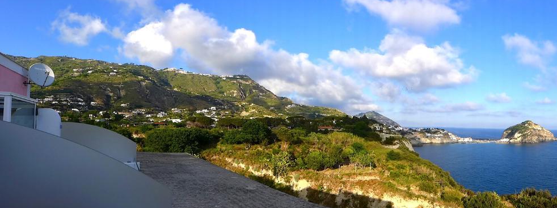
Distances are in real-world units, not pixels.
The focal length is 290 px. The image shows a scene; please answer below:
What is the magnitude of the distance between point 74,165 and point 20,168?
31 centimetres

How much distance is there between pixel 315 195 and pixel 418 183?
6.45m

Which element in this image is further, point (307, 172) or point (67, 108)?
point (67, 108)

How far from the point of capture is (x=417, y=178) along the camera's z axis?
1949 cm

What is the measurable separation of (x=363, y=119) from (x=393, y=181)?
54415 mm

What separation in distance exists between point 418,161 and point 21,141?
1182 inches

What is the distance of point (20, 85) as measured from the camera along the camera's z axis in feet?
17.6

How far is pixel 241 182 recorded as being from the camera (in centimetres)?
1042

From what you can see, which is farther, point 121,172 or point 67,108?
point 67,108

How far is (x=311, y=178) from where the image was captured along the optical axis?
2039 centimetres

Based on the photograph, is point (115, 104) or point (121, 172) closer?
point (121, 172)

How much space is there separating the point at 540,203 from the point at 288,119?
4712 centimetres

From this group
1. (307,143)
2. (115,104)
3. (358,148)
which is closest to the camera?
(358,148)

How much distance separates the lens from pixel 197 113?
78300 mm

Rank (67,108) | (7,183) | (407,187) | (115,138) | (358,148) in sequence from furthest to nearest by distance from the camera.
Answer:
(67,108) > (358,148) > (407,187) > (115,138) > (7,183)

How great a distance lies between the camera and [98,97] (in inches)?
2976

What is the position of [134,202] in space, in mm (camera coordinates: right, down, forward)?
(-1182, 813, 2427)

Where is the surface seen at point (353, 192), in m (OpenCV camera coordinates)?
(4.67, 5.53, 18.29)

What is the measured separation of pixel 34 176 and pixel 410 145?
64793 mm

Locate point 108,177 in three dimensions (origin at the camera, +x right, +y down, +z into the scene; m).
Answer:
(-1.36, 0.59, 2.37)

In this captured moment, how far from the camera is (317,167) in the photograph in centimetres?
2232

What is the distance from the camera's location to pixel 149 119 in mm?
58844

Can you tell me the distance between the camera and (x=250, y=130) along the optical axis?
31637mm
